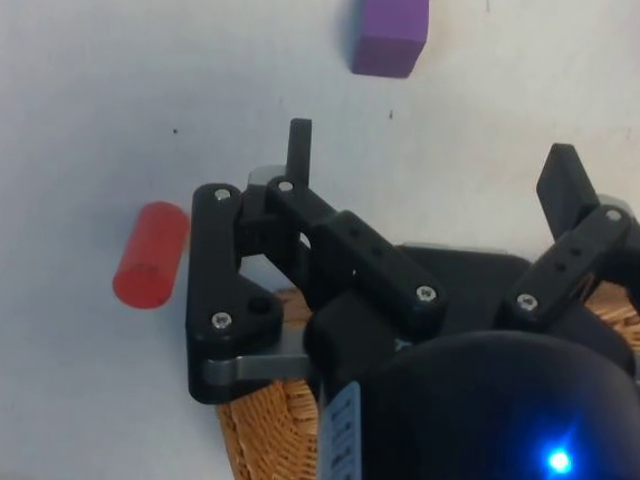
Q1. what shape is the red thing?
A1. it's a cylinder.

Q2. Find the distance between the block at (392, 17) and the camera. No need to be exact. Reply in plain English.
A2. The distance from the camera to the block at (392, 17) is 29 cm.

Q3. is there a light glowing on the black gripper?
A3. yes, there's a bright blue light glowing on it.

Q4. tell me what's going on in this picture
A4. a black robot gripper with its fingers open is over a pale surface. part of a woven basket shows beneath it, with a red object off to the left and a purple block near the top edge.

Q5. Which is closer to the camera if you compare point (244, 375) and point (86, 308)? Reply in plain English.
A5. Of point (244, 375) and point (86, 308), the one in front from the camera's view is point (244, 375).

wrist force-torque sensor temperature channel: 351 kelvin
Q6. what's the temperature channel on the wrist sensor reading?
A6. it's reading 351 kelvin.

